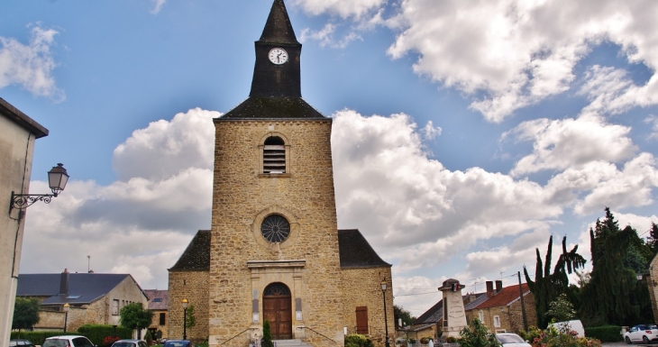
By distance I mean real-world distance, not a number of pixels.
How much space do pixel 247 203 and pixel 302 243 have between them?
2.52 meters

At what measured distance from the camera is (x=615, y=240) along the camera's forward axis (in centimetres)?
2531

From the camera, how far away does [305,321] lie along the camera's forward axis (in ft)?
57.8

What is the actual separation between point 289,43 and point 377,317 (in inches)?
552

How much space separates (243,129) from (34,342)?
19.4 m

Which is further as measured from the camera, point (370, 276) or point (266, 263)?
point (370, 276)

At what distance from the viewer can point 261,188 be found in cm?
1900

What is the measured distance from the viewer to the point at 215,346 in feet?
56.0

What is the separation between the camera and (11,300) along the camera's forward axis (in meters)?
8.28

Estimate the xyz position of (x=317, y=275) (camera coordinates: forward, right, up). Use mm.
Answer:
(18156, -403, -3644)

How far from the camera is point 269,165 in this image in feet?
63.8

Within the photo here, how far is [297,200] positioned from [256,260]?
8.77 feet

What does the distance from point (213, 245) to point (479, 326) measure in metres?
9.87

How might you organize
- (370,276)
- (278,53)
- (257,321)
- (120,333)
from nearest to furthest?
(257,321)
(278,53)
(370,276)
(120,333)

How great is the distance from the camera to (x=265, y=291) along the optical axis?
709 inches

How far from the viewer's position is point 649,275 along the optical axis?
83.3 ft

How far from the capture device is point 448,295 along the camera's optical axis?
17.0 metres

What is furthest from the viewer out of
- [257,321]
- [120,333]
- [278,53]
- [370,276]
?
[120,333]

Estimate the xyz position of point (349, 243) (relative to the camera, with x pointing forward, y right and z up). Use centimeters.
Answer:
(2825, 113, -391)

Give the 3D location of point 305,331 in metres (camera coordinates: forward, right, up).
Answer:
(17.52, -0.82, -5.44)

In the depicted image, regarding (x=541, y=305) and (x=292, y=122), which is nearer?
(x=292, y=122)

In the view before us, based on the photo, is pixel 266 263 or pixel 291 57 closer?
pixel 266 263

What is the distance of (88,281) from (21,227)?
35.2m
